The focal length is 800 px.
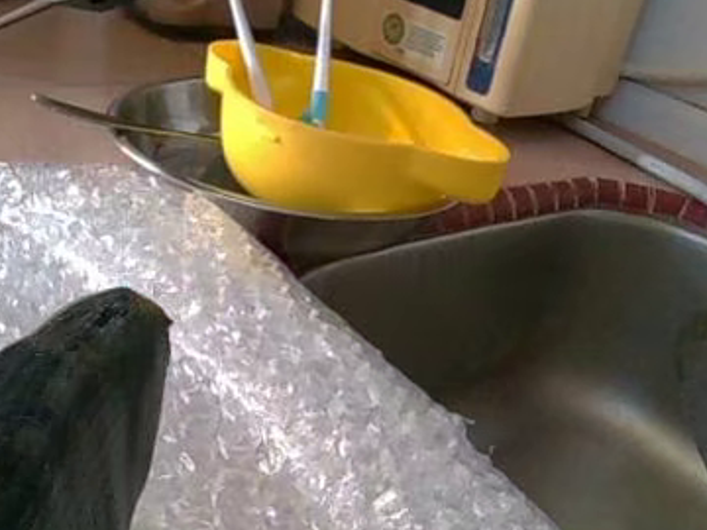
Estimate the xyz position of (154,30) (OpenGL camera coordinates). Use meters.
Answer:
(-0.146, 0.171, -0.573)

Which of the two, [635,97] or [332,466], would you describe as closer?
[332,466]

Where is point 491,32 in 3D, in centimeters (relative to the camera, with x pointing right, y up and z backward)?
(8.3, 14.0, -47.6)

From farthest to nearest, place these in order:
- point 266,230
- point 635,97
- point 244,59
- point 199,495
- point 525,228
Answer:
1. point 635,97
2. point 525,228
3. point 244,59
4. point 266,230
5. point 199,495

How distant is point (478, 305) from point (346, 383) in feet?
0.81

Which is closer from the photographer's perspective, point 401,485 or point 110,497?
point 110,497

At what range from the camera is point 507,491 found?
0.641 ft

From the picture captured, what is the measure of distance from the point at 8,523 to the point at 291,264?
0.28 meters

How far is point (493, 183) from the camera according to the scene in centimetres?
31.4

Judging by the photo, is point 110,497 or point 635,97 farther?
point 635,97

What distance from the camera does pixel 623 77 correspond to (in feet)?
1.94

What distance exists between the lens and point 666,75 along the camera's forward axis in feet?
1.84

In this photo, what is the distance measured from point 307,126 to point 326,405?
124 mm

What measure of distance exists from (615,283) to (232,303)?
1.064 feet

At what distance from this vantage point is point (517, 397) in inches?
20.10

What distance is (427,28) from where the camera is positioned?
0.51m

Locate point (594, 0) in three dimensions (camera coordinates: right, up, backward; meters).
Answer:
(0.150, 0.166, -0.496)

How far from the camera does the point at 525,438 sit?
1.642 feet

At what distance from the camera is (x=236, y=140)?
0.32 m

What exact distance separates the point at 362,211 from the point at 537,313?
22.2cm

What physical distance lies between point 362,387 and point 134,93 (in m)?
0.21

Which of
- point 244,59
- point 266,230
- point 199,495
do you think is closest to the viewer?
point 199,495

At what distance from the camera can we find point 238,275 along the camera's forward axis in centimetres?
25.6
